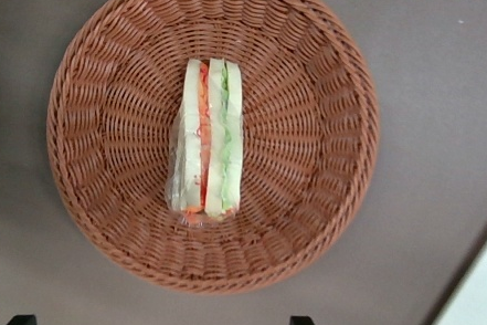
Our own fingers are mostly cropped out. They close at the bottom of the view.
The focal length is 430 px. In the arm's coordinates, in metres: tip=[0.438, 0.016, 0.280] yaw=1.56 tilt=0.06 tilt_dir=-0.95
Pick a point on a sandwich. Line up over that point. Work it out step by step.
Sandwich: at (207, 139)
Going straight down, the gripper lands at: (190, 211)
Error right in the picture ≈ 0.011 m
Error up in the picture ≈ 0.050 m
Picture right, in the arm's axes = (cos(yaw), sin(yaw)) = (cos(1.56), sin(1.56)) = (0.011, 1.000)
Picture up, in the arm's axes = (-sin(yaw), cos(yaw)) = (-1.000, 0.011)
Move = error right × picture right + error up × picture up = 0.011 × (0.011, 1.000) + 0.050 × (-1.000, 0.011) = (-0.050, 0.012) m
Target = tip + move = (0.438, 0.016) + (-0.050, 0.012) = (0.388, 0.028) m
Distance to move = √((-0.050)² + 0.012²) = 0.051 m
Lined up to begin with (within 0.02 m)? 0.051 ≥ 0.02, so no
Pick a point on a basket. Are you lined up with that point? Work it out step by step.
Basket: at (96, 79)
Going straight down, the gripper lands at: (190, 211)
Error right in the picture ≈ -0.093 m
Error up in the picture ≈ 0.102 m
Picture right, in the arm's axes = (cos(yaw), sin(yaw)) = (cos(1.56), sin(1.56)) = (0.011, 1.000)
Picture up, in the arm's axes = (-sin(yaw), cos(yaw)) = (-1.000, 0.011)
Move = error right × picture right + error up × picture up = -0.093 × (0.011, 1.000) + 0.102 × (-1.000, 0.011) = (-0.103, -0.092) m
Target = tip + move = (0.438, 0.016) + (-0.103, -0.092) = (0.335, -0.076) m
Distance to move = √((-0.103)² + (-0.092)²) = 0.138 m
Lined up (within 0.02 m)? 0.138 ≥ 0.02, so no
